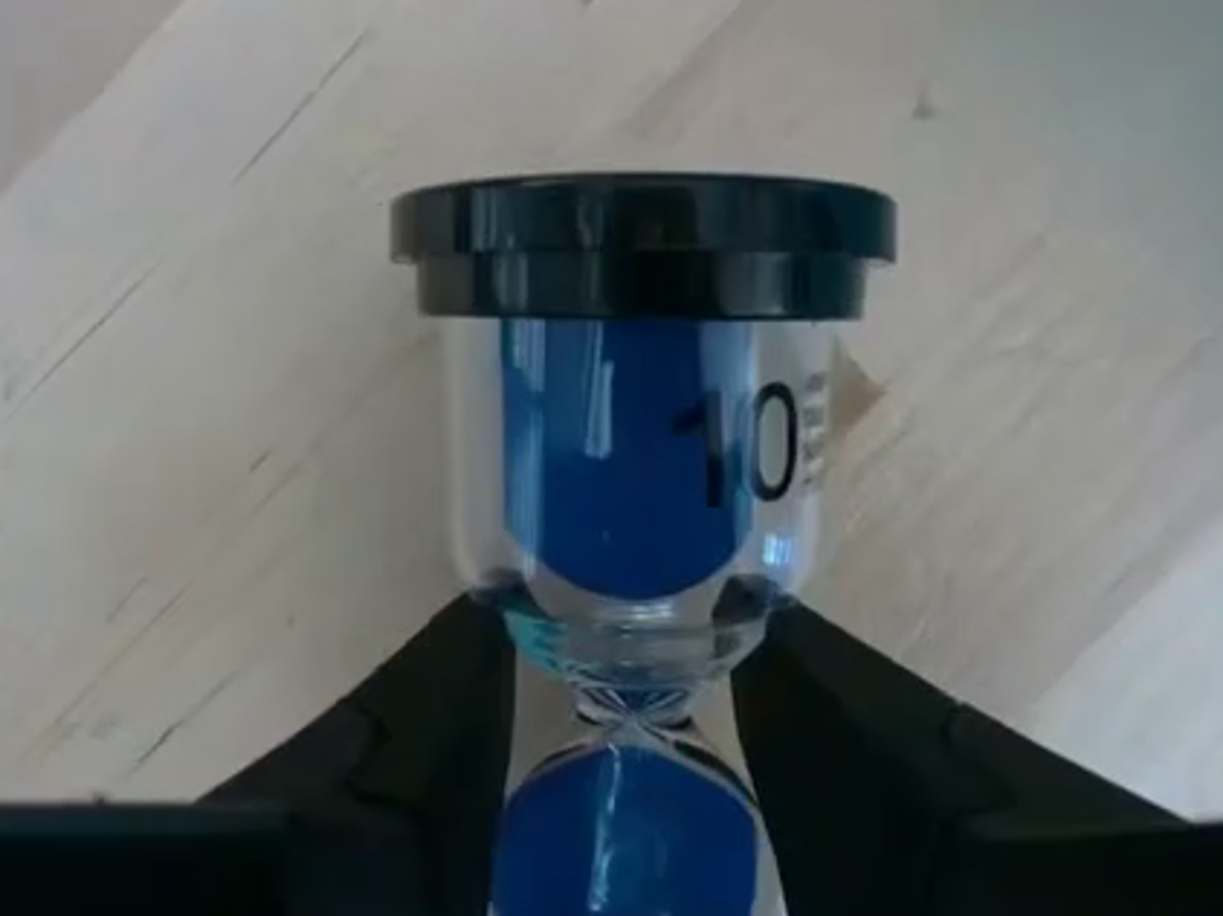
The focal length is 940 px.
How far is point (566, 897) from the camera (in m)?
0.094
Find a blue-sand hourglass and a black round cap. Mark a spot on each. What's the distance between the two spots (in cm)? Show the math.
Blue-sand hourglass: pixel (641, 291), depth: about 7.7 cm
Black round cap: pixel (552, 244), depth: about 7.7 cm
Difference across the image: about 0.8 cm
Depth difference = 7.7 - 7.7 = 0.0 cm
Straight-line distance = sqrt(difference across the image^2 + depth difference^2) = sqrt(0.8^2 + 0.0^2) = 0.8 cm
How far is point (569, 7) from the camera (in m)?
0.111
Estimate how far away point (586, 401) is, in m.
0.081
